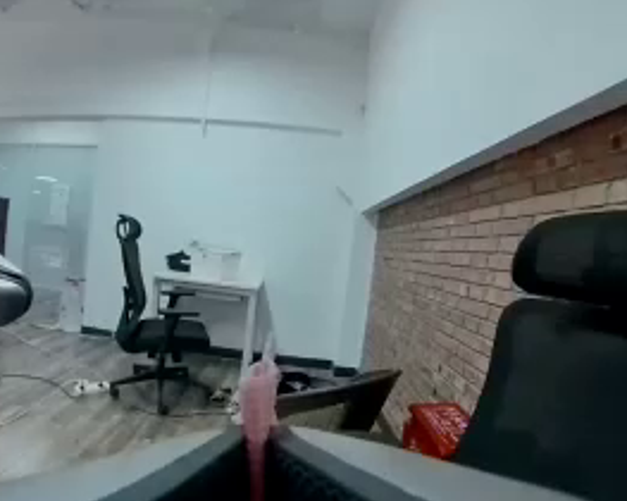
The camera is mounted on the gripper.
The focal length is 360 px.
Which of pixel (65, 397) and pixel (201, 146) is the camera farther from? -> pixel (201, 146)
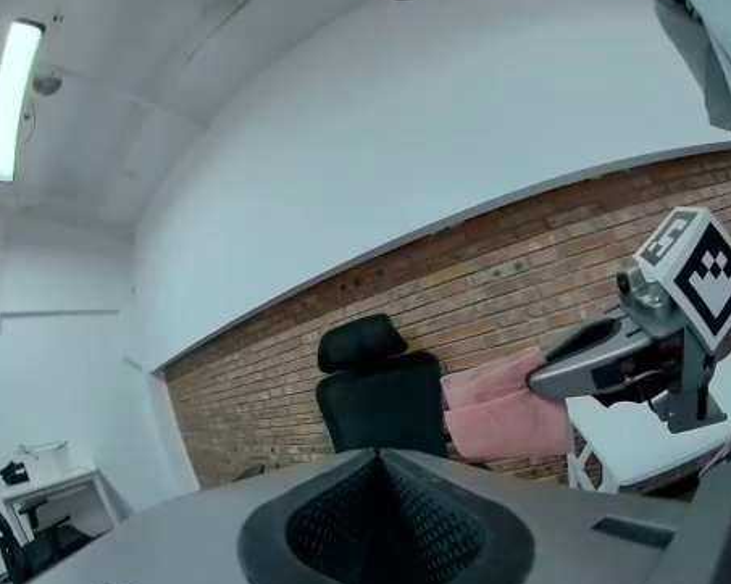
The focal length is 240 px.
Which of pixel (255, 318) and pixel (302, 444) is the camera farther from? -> pixel (255, 318)
